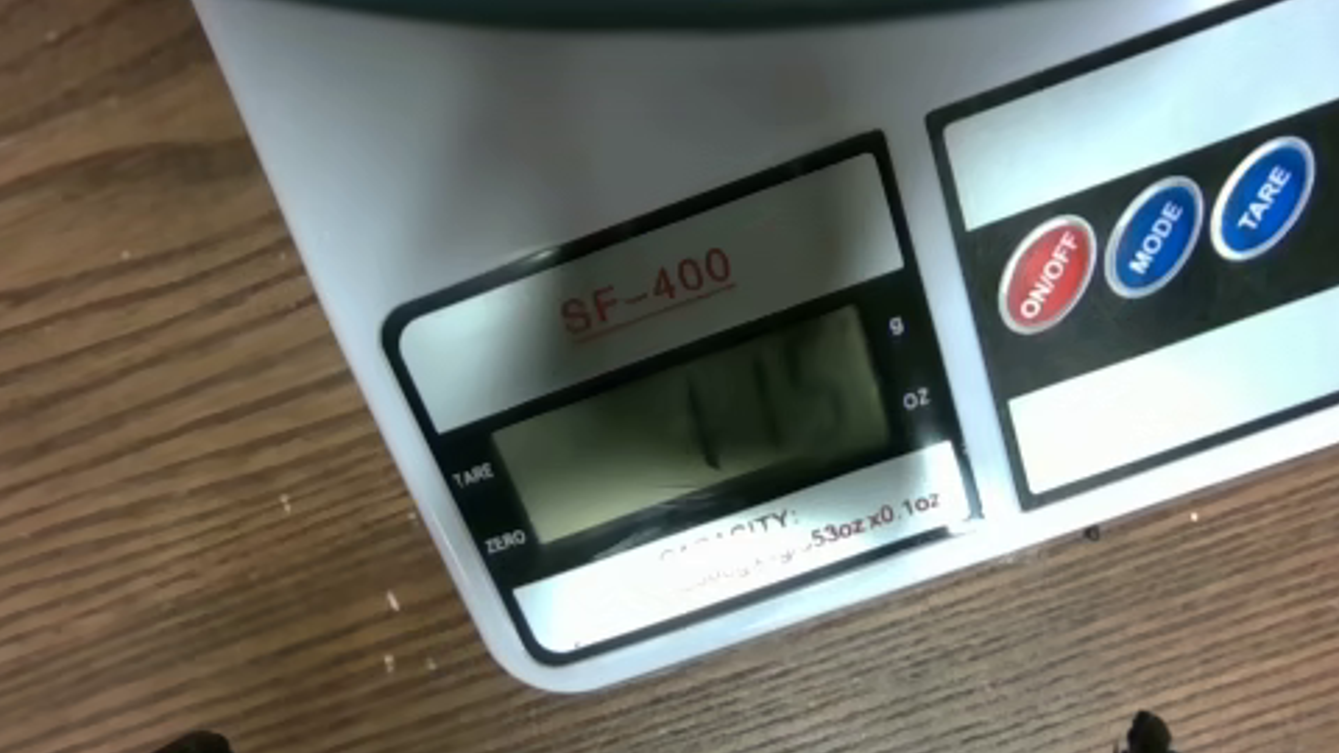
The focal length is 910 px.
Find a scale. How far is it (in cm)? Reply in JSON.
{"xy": [827, 302], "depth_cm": 11.7}
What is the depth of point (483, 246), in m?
0.113
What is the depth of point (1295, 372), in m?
0.124
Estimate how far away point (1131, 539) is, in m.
0.145
